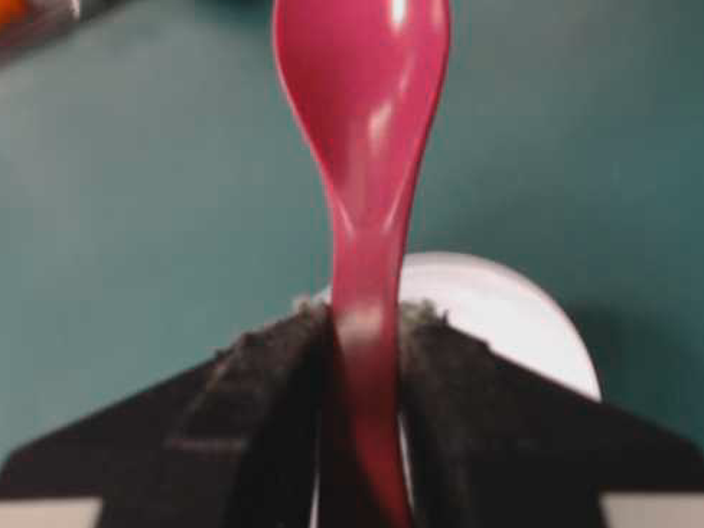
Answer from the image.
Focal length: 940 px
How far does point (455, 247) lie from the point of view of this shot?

0.468 metres.

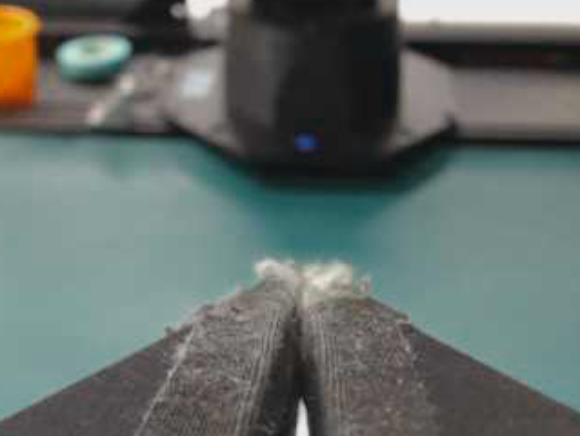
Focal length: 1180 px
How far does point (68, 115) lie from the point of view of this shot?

0.830 metres.

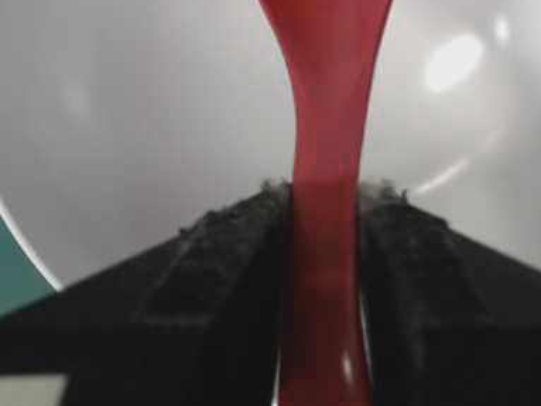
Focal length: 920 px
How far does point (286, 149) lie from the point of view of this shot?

0.241 metres.

